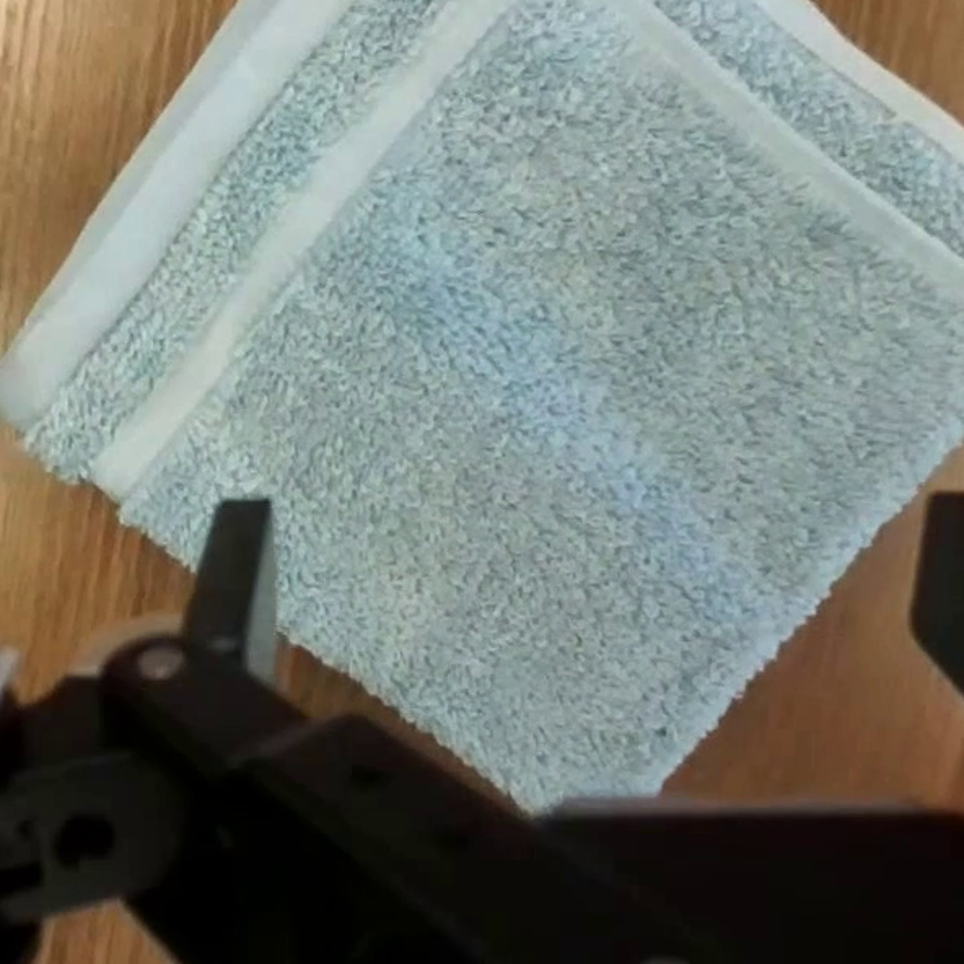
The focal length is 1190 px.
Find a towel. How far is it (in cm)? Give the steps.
Position in the image: (609, 368)
Endpoints: (353, 675), (795, 136)
Size in pixels = √((795 - 353)² + (675 - 136)²) = 697 px
Real size ≈ 16.0 cm
Depth = focal length · real size / size in pixels = 1190 · 16.0 / 697 = 27.3 cm
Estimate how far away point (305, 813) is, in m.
0.086
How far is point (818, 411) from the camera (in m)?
0.279
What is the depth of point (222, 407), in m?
0.268
